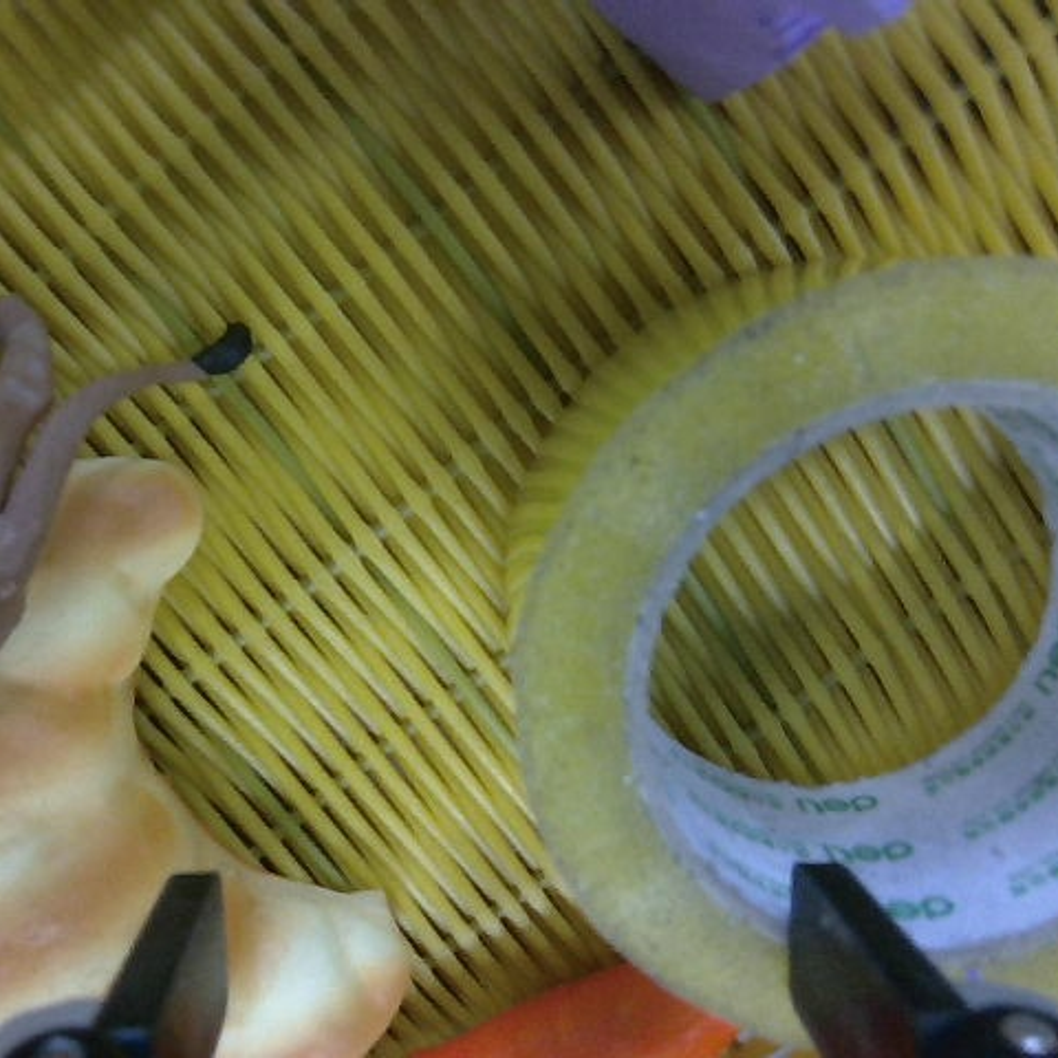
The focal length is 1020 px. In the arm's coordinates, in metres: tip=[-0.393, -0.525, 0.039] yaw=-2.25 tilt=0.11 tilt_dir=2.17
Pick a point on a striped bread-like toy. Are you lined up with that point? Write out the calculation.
Striped bread-like toy: pixel (27, 752)
Going straight down, the gripper lands at: (496, 813)
Error right in the picture ~ -0.073 m
Error up in the picture ~ 0.026 m
Picture right, in the arm's axes = (cos(yaw), sin(yaw)) = (cos(-2.25), sin(-2.25)) = (-0.628, -0.778)
Picture up, in the arm's axes = (-sin(yaw), cos(yaw)) = (0.778, -0.628)
Move = error right * picture right + error up * picture up = -0.073 * (-0.628, -0.778) + 0.026 * (0.778, -0.628) = (0.066, 0.040) m
Target = tip + move = (-0.393, -0.525) + (0.066, 0.040) = (-0.327, -0.485) m
Length of the move = sqrt(0.066**2 + 0.040**2) = 0.077 m
Lined up (within 0.02 m)? 0.077 >= 0.02, so no
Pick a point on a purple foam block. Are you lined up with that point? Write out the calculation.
Purple foam block: pixel (752, 34)
Going straight down, the gripper lands at: (496, 813)
Error right in the picture ~ 0.032 m
Error up in the picture ~ 0.125 m
Picture right, in the arm's axes = (cos(yaw), sin(yaw)) = (cos(-2.25), sin(-2.25)) = (-0.628, -0.778)
Picture up, in the arm's axes = (-sin(yaw), cos(yaw)) = (0.778, -0.628)
Move = error right * picture right + error up * picture up = 0.032 * (-0.628, -0.778) + 0.125 * (0.778, -0.628) = (0.077, -0.103) m
Target = tip + move = (-0.393, -0.525) + (0.077, -0.103) = (-0.316, -0.628) m
Length of the move = sqrt(0.077**2 + (-0.103)**2) = 0.129 m
Lined up (within 0.02 m)? 0.129 >= 0.02, so no
